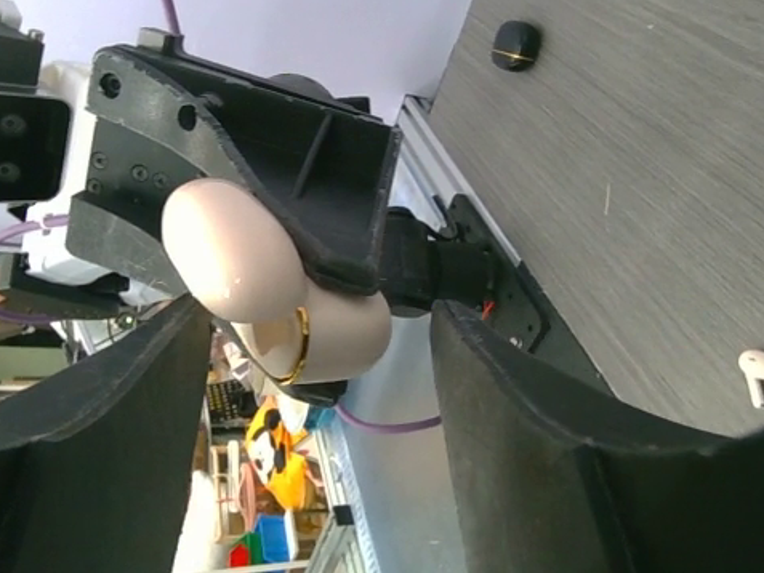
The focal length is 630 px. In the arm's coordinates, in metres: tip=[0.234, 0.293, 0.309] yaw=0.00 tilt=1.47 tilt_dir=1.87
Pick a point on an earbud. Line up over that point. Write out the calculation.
Earbud: pixel (761, 365)
Going straight down, the gripper lands: right of the image
Error right in the image ≈ -0.103 m
Error up in the image ≈ 0.019 m
Image right, in the arm's axes = (cos(yaw), sin(yaw)) = (cos(0.00), sin(0.00)) = (1.000, 0.000)
Image up, in the arm's axes = (-sin(yaw), cos(yaw)) = (0.000, 1.000)
Move = error right × image right + error up × image up = -0.103 × (1.000, 0.000) + 0.019 × (0.000, 1.000) = (-0.103, 0.019) m
Goal = tip + move = (0.234, 0.293) + (-0.103, 0.019) = (0.131, 0.312) m
Distance to move = √((-0.103)² + 0.019²) = 0.105 m
Lined up to begin with (within 0.02 m)? 0.105 ≥ 0.02, so no
